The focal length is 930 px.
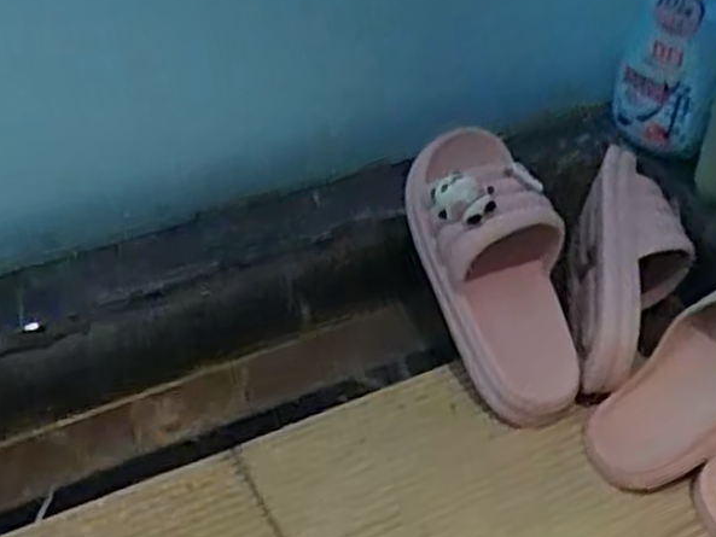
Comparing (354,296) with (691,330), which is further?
(354,296)

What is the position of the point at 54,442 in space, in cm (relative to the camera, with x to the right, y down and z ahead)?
(-22.9, 13.2, 70.7)

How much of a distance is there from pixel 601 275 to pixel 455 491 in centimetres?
20.7

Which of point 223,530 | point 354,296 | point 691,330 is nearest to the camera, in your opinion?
point 223,530

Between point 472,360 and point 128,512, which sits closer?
point 128,512

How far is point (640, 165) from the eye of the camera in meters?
0.84

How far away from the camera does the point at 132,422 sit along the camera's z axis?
2.359ft

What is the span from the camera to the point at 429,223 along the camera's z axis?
2.419ft

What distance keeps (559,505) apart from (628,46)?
1.265ft

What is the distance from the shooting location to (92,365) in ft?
2.34

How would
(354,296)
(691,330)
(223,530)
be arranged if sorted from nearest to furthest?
(223,530), (691,330), (354,296)

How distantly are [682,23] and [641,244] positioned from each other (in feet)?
0.64

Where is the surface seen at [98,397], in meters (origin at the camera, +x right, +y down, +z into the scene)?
(-0.204, 0.102, 0.733)

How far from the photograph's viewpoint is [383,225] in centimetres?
76.9

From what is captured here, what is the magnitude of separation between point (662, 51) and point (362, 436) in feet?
1.35

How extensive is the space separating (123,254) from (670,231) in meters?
0.43

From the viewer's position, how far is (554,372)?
2.383ft

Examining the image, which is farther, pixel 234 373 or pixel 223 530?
pixel 234 373

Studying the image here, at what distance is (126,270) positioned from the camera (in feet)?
2.32

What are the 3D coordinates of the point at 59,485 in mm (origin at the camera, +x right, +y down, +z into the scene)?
(-222, 162, 695)

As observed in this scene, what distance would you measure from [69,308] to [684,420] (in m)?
0.46

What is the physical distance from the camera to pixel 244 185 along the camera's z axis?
751 millimetres

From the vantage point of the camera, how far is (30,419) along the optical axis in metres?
0.72
